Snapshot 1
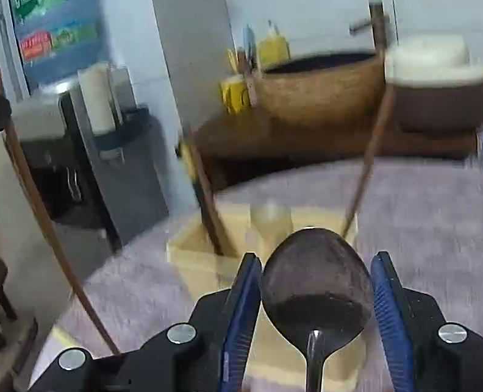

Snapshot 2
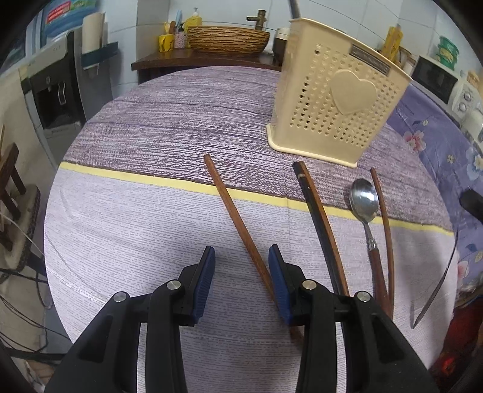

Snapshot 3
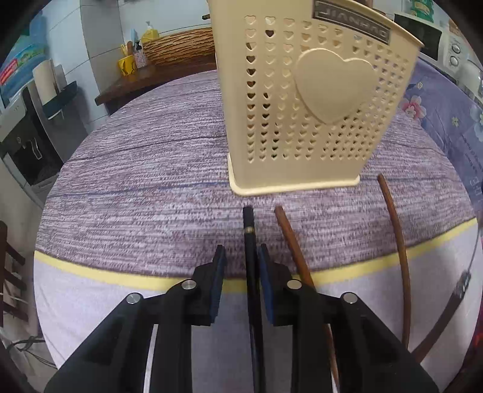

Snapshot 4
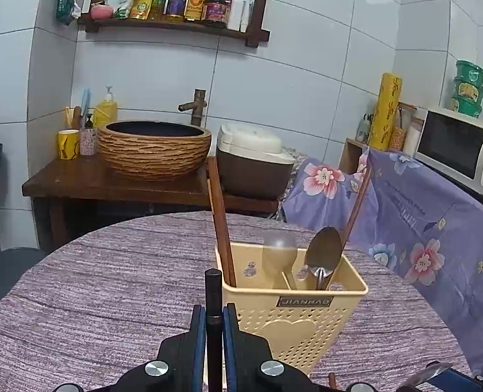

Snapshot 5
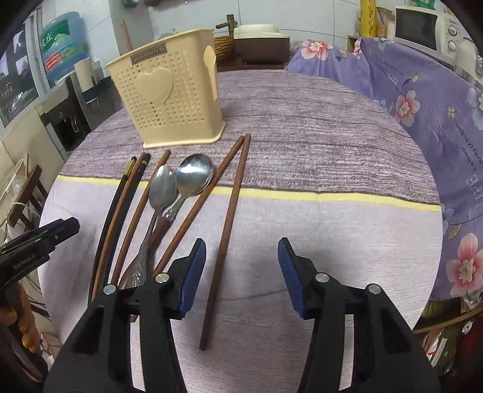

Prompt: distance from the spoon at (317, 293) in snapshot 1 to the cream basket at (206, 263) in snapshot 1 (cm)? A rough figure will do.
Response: 17

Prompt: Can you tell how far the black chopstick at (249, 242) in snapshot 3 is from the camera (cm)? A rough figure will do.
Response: 13

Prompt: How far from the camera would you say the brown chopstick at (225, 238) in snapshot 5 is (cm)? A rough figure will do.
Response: 15

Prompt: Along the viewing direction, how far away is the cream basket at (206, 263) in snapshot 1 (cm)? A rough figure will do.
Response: 28

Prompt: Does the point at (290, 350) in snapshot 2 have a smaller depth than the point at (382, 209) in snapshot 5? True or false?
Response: True

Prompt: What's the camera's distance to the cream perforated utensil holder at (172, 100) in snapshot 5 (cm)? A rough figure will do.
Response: 20

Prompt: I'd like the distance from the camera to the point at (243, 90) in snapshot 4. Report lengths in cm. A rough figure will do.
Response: 120

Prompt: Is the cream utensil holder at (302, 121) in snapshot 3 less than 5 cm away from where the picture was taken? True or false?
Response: False

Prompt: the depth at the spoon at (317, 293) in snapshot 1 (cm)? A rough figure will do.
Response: 11

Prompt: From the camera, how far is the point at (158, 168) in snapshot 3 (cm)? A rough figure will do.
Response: 18

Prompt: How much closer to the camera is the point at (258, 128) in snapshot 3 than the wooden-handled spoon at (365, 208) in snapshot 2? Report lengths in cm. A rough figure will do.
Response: 6

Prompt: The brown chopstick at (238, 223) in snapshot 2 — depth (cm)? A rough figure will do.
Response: 15

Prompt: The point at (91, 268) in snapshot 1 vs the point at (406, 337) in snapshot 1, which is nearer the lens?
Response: point at (406, 337) in snapshot 1

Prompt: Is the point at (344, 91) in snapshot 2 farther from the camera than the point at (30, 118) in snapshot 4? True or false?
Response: False

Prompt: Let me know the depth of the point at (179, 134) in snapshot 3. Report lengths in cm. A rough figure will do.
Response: 22

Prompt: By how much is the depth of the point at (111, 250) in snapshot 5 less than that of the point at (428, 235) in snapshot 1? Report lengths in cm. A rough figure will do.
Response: 30

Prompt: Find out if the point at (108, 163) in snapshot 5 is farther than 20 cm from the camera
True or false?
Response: True

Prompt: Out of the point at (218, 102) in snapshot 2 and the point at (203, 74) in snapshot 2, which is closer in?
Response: point at (218, 102) in snapshot 2

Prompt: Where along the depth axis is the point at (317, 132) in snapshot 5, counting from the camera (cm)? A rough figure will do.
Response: 25

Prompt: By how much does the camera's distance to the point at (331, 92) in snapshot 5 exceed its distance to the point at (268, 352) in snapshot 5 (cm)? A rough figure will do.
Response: 26

